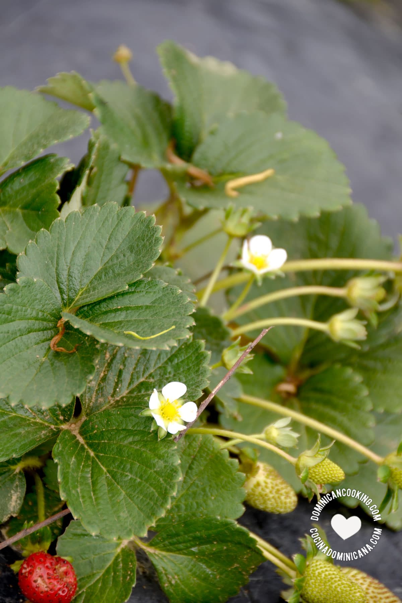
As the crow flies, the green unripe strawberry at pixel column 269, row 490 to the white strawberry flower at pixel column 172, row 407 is 0.087 m.
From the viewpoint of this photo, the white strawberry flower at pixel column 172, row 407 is 0.362 m away.
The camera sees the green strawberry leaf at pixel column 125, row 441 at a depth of 0.368 m.
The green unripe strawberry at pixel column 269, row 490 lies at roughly 0.418 m from the camera.
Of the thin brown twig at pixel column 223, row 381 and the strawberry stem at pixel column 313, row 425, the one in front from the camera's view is the thin brown twig.
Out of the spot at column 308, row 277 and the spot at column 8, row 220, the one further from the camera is the spot at column 308, row 277.
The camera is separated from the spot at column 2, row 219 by 0.406 m.
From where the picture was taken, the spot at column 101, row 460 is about 0.367 m away.
